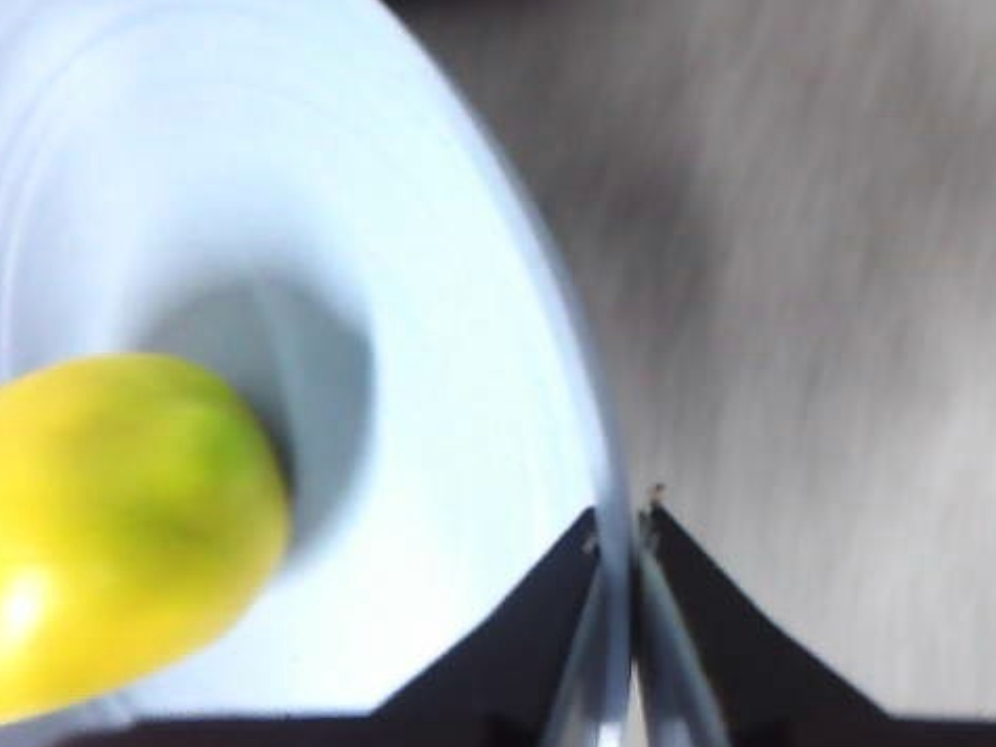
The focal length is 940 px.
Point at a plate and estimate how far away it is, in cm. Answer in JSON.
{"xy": [208, 158], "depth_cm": 16.3}
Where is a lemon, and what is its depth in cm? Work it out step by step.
Location: (114, 515)
Edges: (37, 372), (137, 674)
Size in pixels = √((137 - 37)² + (674 - 372)²) = 318 px
Physical size ≈ 5.3 cm
Distance from the camera = focal length × physical size / size in pixels = 940 × 5.3 / 318 = 15.7 cm
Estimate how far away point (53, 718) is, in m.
0.19
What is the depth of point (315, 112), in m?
0.15
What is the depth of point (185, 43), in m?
0.15
